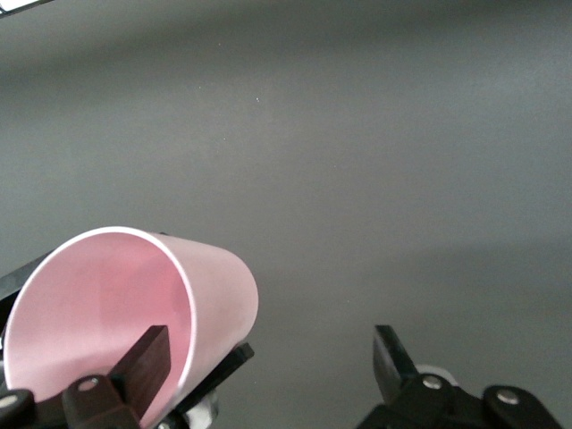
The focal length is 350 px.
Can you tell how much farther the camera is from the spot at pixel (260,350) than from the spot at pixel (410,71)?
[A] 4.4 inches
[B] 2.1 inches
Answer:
A
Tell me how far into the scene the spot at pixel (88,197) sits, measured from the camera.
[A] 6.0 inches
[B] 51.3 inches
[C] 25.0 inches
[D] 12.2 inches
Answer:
C
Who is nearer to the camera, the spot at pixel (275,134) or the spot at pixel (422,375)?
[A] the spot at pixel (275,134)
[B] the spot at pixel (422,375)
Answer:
B
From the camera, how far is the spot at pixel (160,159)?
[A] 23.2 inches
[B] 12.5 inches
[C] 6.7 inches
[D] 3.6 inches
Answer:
A
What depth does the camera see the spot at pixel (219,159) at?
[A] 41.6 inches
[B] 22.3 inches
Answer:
B
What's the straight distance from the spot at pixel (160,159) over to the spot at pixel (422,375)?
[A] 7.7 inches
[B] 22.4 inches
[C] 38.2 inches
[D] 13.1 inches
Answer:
B
